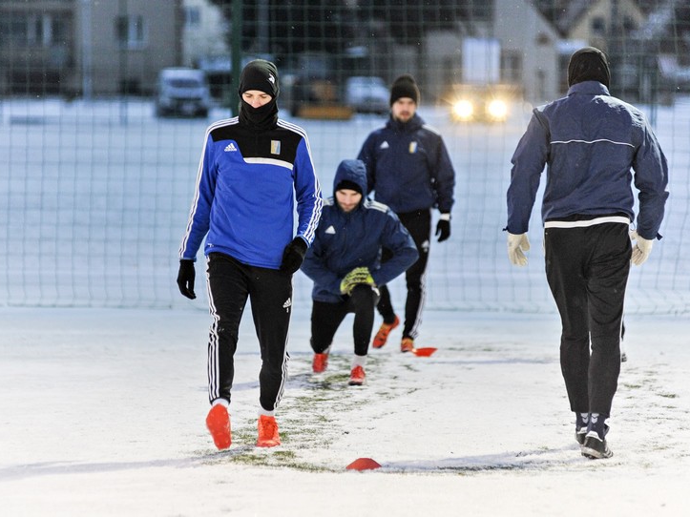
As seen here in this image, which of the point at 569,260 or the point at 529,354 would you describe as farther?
the point at 529,354

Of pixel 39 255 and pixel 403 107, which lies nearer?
pixel 403 107

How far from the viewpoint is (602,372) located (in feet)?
30.6

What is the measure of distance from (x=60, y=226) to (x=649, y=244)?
1748 centimetres

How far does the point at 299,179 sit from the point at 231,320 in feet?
2.22

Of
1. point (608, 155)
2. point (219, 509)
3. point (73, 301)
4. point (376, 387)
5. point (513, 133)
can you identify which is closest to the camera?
point (219, 509)

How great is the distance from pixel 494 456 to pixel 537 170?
115cm

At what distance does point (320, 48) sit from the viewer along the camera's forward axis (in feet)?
169

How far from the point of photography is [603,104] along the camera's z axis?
30.6 feet

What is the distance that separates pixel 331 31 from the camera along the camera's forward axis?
2057 inches

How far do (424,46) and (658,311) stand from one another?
42.5 meters

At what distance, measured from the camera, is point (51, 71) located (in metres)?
62.7

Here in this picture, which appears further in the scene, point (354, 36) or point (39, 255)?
point (354, 36)

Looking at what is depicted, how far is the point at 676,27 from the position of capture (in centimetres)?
2435

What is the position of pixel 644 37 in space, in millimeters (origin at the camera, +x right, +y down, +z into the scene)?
(5385, -3970, 42501)

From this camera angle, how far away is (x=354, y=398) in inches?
459

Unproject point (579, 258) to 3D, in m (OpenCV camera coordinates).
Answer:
(0.92, 0.00, 9.30)

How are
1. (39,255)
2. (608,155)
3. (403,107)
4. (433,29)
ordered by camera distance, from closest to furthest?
(608,155), (403,107), (39,255), (433,29)

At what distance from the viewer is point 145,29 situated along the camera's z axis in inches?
2683

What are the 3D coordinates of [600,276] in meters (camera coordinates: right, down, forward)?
(1.00, 0.07, 9.22)

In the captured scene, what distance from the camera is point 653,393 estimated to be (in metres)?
11.9

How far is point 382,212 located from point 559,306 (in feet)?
11.6

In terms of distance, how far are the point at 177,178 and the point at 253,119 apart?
2478 centimetres
